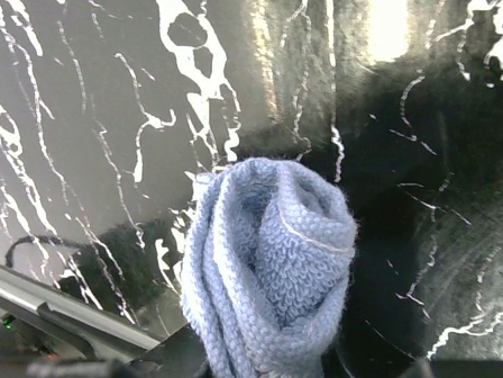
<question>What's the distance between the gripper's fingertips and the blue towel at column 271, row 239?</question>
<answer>approx. 0.060 meters</answer>
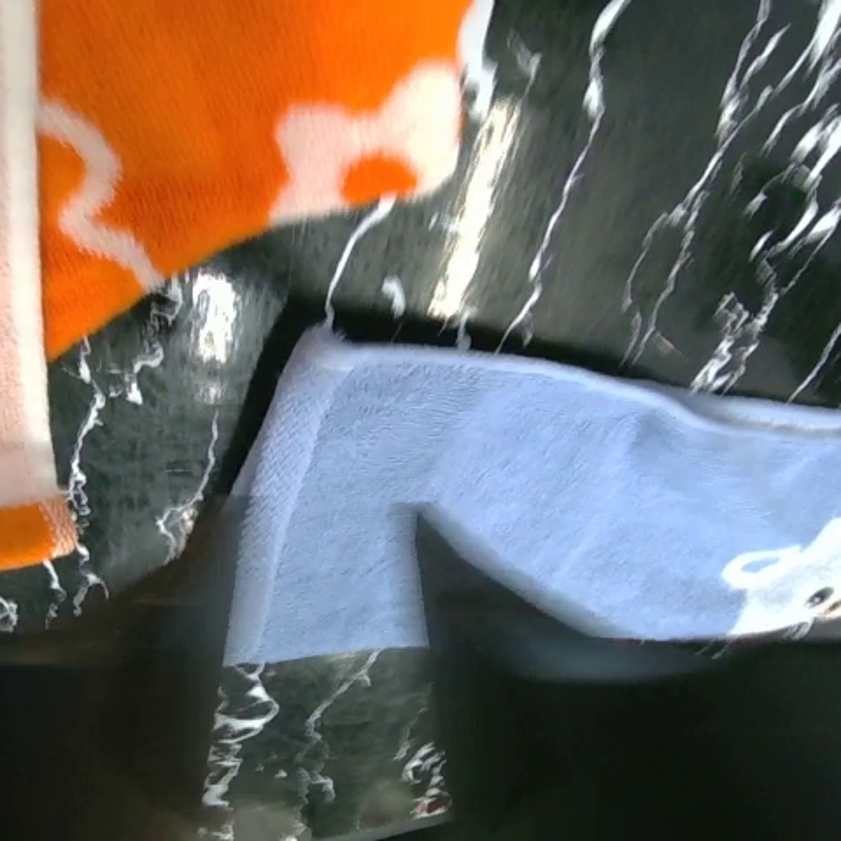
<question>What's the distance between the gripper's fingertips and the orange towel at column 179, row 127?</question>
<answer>approx. 0.082 meters</answer>
